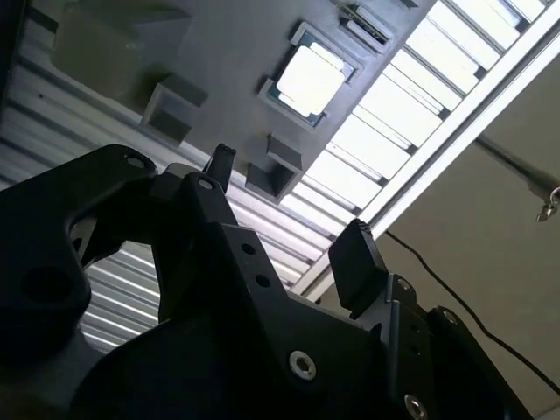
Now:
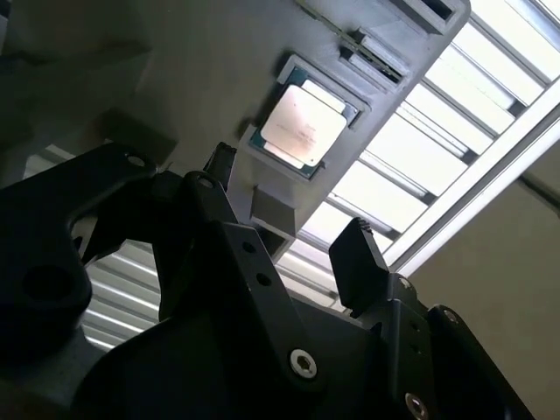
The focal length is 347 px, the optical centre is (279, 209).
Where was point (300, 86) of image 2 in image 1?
[309, 46]
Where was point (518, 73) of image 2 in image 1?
[479, 42]
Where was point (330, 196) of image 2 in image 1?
[330, 145]
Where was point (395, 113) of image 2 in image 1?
[383, 73]
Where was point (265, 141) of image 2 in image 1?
[280, 92]
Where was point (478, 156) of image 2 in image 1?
[450, 112]
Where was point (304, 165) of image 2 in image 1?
[310, 114]
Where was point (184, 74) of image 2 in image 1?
[216, 37]
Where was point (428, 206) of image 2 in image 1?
[410, 156]
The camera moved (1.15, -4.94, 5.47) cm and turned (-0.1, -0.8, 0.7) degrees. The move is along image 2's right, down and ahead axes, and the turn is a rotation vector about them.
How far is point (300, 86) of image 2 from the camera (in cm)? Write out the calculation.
Match in image 1: (309, 46)
Lens distortion: small
With the camera's turn undone = (309, 46) rotated by (0.1, 0.8, -0.7) degrees = (312, 45)
Disparity in y = 45 − 86 = -41 px
Pixels from centre = 45 − 209 = -164 px
Depth = (focal length × move down − pixels from centre × move ahead) ÷ disparity = (347 × (-4.94) − (-164) × 5.47) ÷ (-41) = (-1714.18 − (-897.08)) ÷ (-41) = -817.1 ÷ (-41) = 19.9 cm
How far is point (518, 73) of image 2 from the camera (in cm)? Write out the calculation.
Match in image 1: (479, 42)
Lens distortion: small
With the camera's turn undone = (479, 42) rotated by (0.1, 0.8, -0.7) degrees = (484, 37)
Disparity in y = 37 − 73 = -36 px
Pixels from centre = 37 − 209 = -172 px
Depth = (focal length × move down − pixels from centre × move ahead) ÷ disparity = (347 × (-4.94) − (-172) × 5.47) ÷ (-36) = (-1714.18 − (-940.84)) ÷ (-36) = -773.34 ÷ (-36) = 21.5 cm
